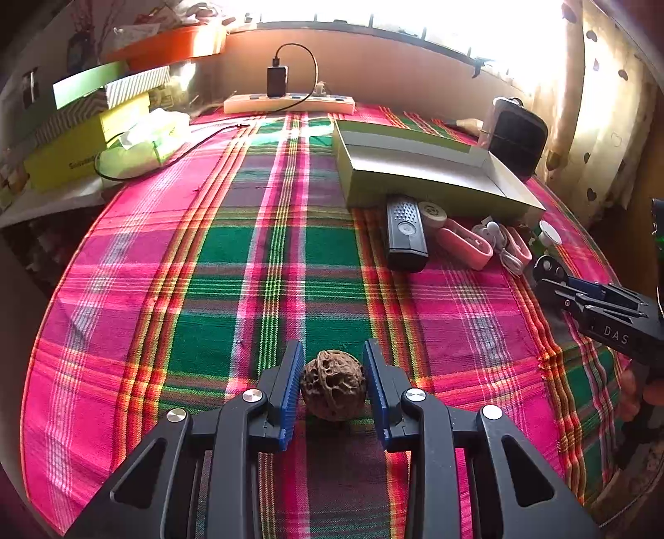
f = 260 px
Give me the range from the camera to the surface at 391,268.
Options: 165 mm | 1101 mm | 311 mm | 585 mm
165 mm
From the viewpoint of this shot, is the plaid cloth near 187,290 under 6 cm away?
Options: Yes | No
No
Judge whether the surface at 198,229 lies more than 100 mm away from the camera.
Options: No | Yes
Yes
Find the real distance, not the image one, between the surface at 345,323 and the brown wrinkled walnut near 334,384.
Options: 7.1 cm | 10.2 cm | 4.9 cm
4.9 cm
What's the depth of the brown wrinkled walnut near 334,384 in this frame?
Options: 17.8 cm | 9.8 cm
9.8 cm
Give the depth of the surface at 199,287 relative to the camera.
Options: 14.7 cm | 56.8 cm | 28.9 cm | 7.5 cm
14.7 cm
